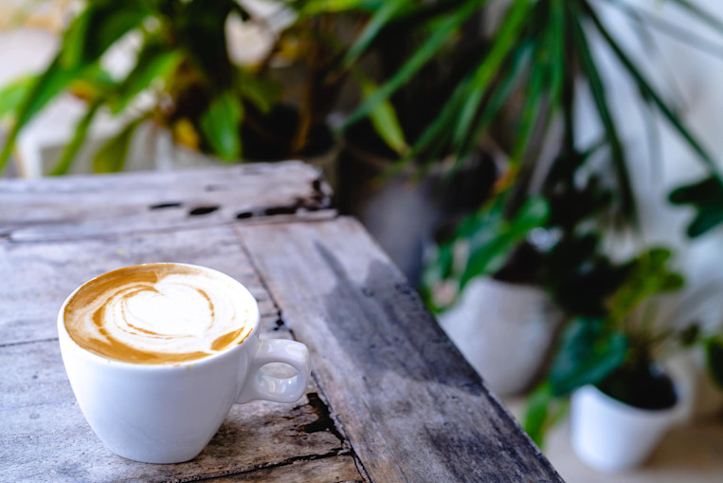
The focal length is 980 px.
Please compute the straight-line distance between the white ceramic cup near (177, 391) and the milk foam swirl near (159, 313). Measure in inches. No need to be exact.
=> 2 inches
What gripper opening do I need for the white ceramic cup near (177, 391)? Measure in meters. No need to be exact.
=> The white ceramic cup near (177, 391): about 0.09 meters.
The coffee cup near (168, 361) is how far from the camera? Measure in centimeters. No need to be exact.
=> About 45 centimeters.
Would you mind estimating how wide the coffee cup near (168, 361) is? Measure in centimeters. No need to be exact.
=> Maybe 9 centimeters.
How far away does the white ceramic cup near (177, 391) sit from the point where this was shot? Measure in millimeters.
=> Depth: 447 millimeters.
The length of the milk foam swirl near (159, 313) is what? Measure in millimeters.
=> I make the milk foam swirl near (159, 313) about 89 millimeters.
